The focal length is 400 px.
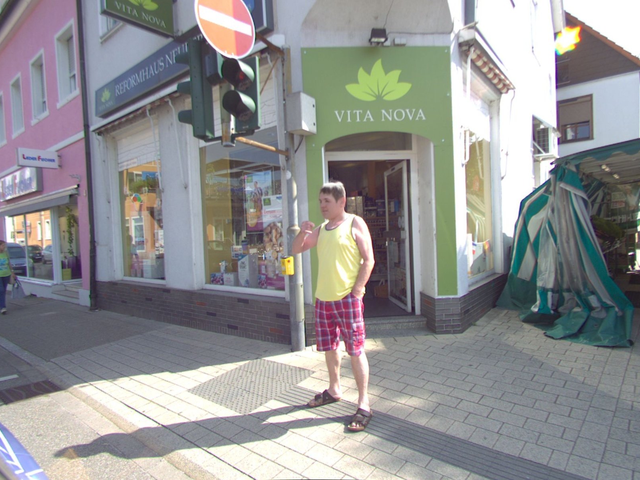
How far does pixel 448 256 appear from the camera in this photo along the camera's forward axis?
4.78 meters

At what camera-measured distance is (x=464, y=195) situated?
4934 mm

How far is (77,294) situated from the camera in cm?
924

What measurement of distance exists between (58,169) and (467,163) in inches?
380

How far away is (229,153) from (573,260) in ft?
17.1

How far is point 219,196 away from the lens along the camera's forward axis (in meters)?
6.55

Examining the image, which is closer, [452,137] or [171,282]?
[452,137]

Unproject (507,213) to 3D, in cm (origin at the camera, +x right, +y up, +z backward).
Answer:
(319, 43, -683)

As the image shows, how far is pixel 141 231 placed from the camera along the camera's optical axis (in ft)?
26.5

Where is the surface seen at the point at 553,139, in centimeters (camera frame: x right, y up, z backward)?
(537, 226, -921)

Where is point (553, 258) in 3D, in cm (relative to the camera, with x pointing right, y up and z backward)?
(330, -25, -566)

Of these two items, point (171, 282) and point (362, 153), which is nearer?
point (362, 153)

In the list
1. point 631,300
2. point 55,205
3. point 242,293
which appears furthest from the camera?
point 55,205

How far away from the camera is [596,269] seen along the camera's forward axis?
4.64 m

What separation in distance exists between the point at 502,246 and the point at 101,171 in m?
7.74

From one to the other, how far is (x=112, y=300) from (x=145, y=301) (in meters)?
1.53

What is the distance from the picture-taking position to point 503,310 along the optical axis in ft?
19.7

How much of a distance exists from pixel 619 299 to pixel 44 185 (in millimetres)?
12631

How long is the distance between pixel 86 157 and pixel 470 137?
25.4ft

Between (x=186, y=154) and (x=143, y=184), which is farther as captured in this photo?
(x=143, y=184)

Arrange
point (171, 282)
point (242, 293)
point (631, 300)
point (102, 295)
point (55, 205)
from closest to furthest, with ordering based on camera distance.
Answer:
point (631, 300), point (242, 293), point (171, 282), point (102, 295), point (55, 205)

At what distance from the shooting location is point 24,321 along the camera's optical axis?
7978 mm

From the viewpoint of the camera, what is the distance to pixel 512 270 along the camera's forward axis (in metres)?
6.80
